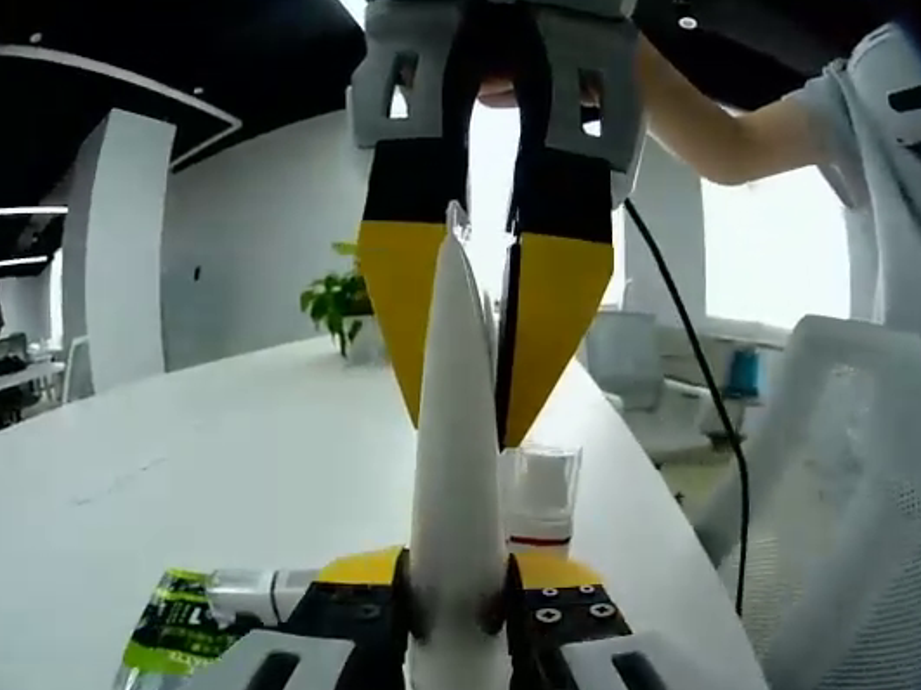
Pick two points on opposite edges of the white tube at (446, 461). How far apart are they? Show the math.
Real size: about 1.7 cm
Edge pixels: (416, 459), (496, 465)
Apparent size = sqrt((496 - 416)^2 + (465 - 459)^2) = 80 px
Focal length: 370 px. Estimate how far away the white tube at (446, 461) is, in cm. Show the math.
Depth = focal length * real size / apparent size = 370 * 1.7 / 80 = 7.9 cm
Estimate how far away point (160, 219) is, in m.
2.001
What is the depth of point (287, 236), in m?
2.507
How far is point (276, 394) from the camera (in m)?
0.672
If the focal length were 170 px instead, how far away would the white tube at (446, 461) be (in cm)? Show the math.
Depth = focal length * real size / apparent size = 170 * 1.7 / 80 = 3.6 cm
